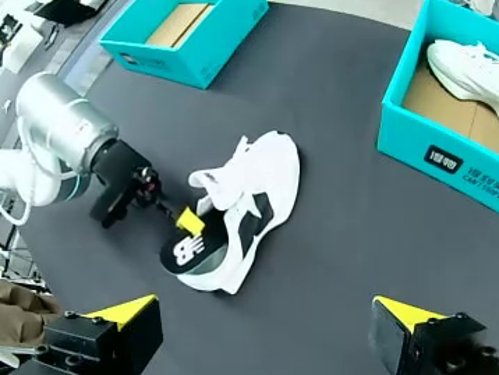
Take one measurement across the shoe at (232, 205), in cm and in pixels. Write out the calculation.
Physical size ≈ 28.2 cm
Endpoints: (181, 279), (282, 134)
Apparent size = sqrt((282 - 181)^2 + (279 - 134)^2) = 177 px
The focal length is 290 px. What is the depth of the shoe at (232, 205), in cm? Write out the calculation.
Depth = focal length * physical size / apparent size = 290 * 28.2 / 177 = 46.2 cm
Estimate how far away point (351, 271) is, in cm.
43.5
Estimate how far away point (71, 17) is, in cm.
105.5
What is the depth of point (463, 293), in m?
0.370
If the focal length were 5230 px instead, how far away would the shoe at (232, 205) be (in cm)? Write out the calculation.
Depth = focal length * physical size / apparent size = 5230 * 28.2 / 177 = 833.3 cm
